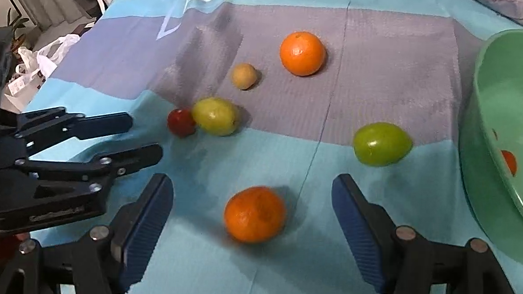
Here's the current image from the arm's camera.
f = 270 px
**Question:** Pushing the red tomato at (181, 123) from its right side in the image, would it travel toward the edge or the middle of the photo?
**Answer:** the edge

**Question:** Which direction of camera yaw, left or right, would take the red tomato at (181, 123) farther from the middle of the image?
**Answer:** right

